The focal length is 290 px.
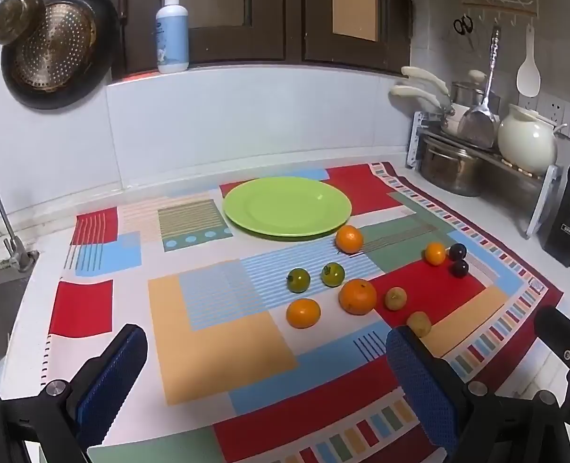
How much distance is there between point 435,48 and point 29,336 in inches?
40.75

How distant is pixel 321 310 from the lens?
31.0 cm

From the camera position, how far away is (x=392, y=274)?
0.37 meters

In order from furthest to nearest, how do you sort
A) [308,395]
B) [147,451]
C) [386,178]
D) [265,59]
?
1. [386,178]
2. [265,59]
3. [308,395]
4. [147,451]

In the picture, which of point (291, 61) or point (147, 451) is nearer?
point (147, 451)

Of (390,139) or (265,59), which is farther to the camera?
(390,139)

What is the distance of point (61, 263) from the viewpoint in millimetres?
358

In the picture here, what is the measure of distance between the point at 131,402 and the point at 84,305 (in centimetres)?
15.5

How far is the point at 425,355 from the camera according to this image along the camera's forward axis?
0.08 meters

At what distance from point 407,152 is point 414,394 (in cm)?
76.5

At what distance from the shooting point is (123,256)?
1.240 feet

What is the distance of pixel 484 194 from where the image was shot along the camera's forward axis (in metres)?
0.64

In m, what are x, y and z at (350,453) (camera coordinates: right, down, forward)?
(0.055, 0.172, 0.175)

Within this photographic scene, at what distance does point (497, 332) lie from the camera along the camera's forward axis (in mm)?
272

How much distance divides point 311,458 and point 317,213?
37.5cm

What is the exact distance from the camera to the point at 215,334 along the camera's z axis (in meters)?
0.28

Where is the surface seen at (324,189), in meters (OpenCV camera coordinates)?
(0.075, -0.081, 0.548)

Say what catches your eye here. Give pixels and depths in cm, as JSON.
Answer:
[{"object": "white tiled wall", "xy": [223, 122], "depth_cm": 51.1}]
